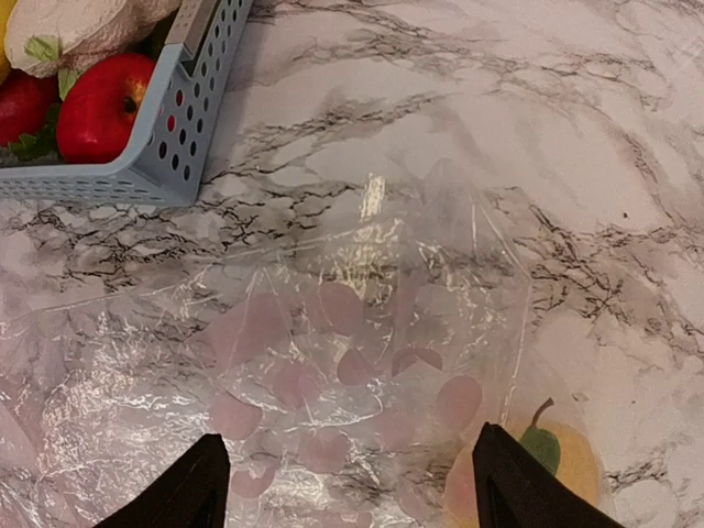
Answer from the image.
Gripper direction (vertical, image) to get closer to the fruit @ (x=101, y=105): up.
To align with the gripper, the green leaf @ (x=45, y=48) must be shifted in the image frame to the right.
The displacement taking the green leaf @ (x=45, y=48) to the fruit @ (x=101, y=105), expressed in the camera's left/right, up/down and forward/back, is 3 cm right, 3 cm down and 2 cm forward.
